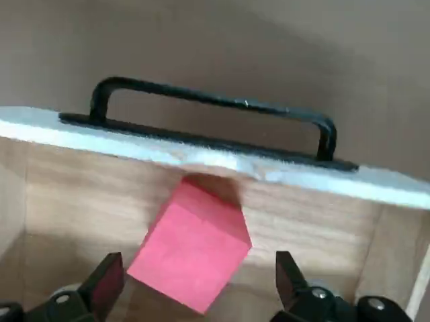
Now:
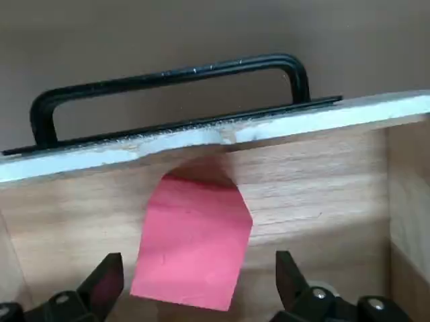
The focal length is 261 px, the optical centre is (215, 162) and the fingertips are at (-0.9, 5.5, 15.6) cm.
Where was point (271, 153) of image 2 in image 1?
[280, 189]
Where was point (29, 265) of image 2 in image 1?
[33, 214]
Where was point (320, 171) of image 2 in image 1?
[315, 218]
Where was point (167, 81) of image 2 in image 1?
[216, 103]
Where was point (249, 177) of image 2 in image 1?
[255, 203]
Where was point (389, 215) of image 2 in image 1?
[360, 275]
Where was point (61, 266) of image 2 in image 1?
[61, 224]
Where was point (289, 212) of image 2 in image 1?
[276, 245]
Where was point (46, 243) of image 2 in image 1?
[55, 200]
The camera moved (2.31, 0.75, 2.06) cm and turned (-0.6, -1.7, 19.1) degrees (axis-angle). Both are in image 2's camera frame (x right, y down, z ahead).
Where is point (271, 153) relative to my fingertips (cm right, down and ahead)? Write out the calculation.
Same point in image 1: (280, 189)
Lens distortion: small
Corrected for the turn = (280, 189) rotated by (0.6, 1.7, -19.1) degrees = (293, 162)
Disparity in x = 293 − 271 = 22 px
Pixels from centre = 293 − 215 = 78 px
Depth = (focal length × move right − pixels from centre × move ahead) / disparity = (261 × 2.31 − 78 × 2.06) / 22 = (602.91 − 160.68) / 22 = 442.23 / 22 = 20.1 cm
Right of the camera = (x − centre x) × depth / focal length = (271 − 215) × 20.1 / 261 = 4.3 cm
Down from the camera = (y − centre y) × depth / focal length = (153 − 162) × 20.1 / 261 = -0.7 cm
Offset = (right, down, depth) − fingertips = (4.3, -0.7, 20.1) − (-0.9, 5.5, 15.6) = (5.2, -6.2, 4.5) cm
Would the fingertips close on that exact spot? no
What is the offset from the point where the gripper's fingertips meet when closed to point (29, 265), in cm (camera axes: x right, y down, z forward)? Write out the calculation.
Same point in image 1: (33, 214)
Lens distortion: small
Corrected for the turn = (33, 214) rotated by (0.6, 1.7, -19.1) degrees = (70, 264)
Disparity in x = 70 − 29 = 41 px
Pixels from centre = 70 − 215 = -145 px
Depth = (focal length × move right − pixels from centre × move ahead) / disparity = (261 × 2.31 − (-145) × 2.06) / 41 = (602.91 − (-298.7)) / 41 = 901.61 / 41 = 22.0 cm
Right of the camera ≈ -15.9 cm
Down from the camera ≈ 8.8 cm
Offset = (right, down, depth) − fingertips = (-15.9, 8.8, 22.0) − (-0.9, 5.5, 15.6) = (-15.0, 3.3, 6.4) cm
Would the fingertips close on that exact spot? no
